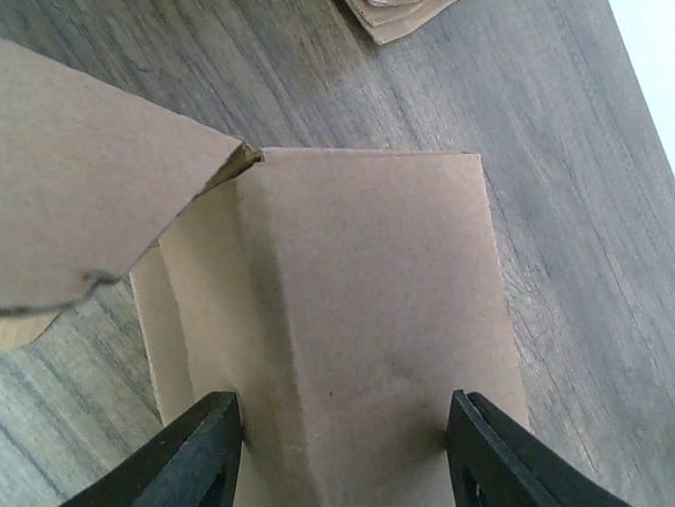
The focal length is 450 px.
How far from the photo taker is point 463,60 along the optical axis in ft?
0.932

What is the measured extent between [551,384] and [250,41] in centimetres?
27.7

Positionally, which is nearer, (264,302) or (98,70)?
(264,302)

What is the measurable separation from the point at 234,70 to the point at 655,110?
45.9cm

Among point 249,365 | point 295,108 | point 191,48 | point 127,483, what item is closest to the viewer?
point 127,483

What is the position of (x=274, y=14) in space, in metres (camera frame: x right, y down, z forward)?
(-0.029, -0.112, 0.211)

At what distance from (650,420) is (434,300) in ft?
1.258

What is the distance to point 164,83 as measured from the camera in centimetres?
18.0

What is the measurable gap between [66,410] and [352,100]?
0.184 m

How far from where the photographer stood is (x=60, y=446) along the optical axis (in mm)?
148

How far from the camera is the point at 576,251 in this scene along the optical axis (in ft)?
1.093

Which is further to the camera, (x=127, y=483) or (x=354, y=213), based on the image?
(x=354, y=213)

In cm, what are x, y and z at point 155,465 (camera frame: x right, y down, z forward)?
(-2.5, 2.9, 6.1)

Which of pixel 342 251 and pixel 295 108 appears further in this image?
pixel 295 108

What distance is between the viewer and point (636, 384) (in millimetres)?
362

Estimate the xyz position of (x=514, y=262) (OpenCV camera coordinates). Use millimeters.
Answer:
(115, 6, 292)

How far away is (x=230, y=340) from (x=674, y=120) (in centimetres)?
53.5

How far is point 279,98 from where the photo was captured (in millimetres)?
208

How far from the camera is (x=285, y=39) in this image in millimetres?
213

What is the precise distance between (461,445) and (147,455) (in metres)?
0.055

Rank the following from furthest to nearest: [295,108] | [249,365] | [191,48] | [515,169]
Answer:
1. [515,169]
2. [295,108]
3. [191,48]
4. [249,365]

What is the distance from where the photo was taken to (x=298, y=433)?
7.6 centimetres

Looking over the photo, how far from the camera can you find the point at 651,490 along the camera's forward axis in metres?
0.359
